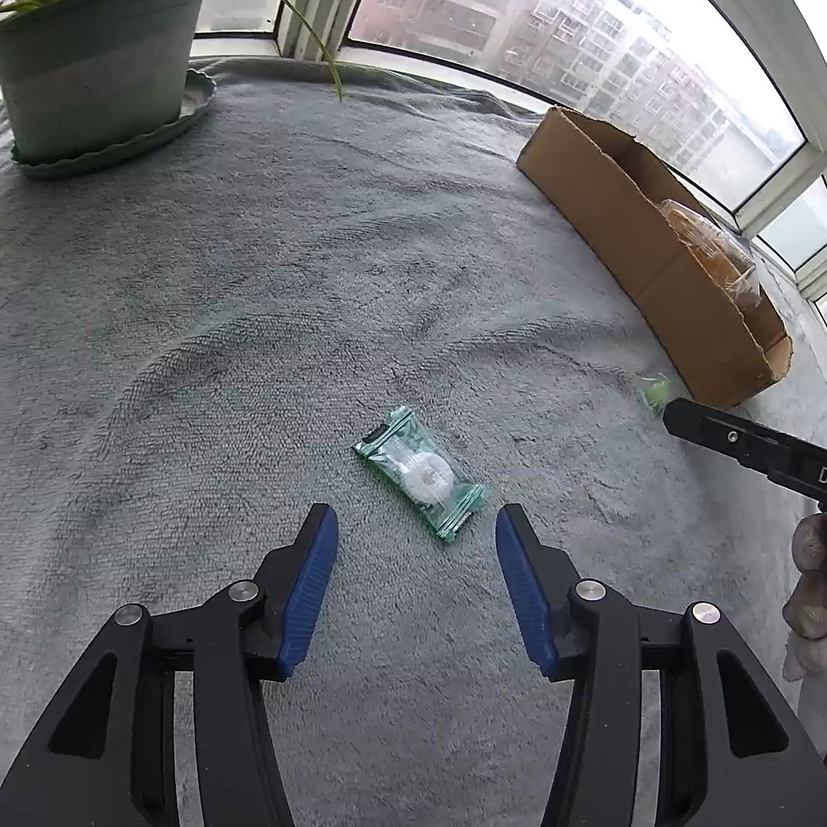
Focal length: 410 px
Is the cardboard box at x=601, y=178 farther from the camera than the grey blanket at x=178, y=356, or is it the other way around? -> the cardboard box
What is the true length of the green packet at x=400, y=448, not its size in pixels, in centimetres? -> 4.4 centimetres
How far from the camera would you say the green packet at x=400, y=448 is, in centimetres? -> 13.8 centimetres
